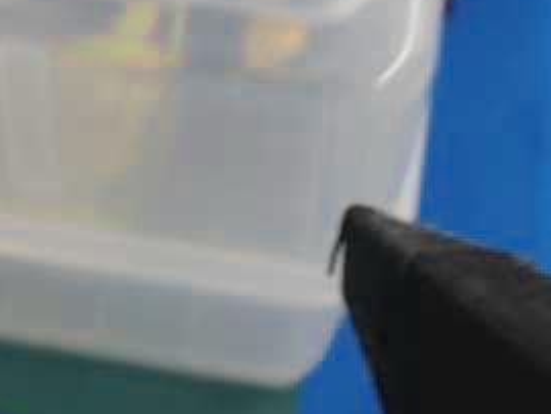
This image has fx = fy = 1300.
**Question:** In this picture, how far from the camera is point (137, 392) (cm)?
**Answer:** Approx. 32.8 centimeters.

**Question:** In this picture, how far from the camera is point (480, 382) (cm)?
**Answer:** Approx. 12.1 centimeters.

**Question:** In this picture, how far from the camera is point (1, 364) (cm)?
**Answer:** Approx. 32.9 centimeters.

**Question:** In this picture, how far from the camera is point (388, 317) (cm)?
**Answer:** Approx. 14.9 centimeters.

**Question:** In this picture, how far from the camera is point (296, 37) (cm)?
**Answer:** Approx. 22.1 centimeters.

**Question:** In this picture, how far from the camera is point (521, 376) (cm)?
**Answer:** Approx. 11.2 centimeters.

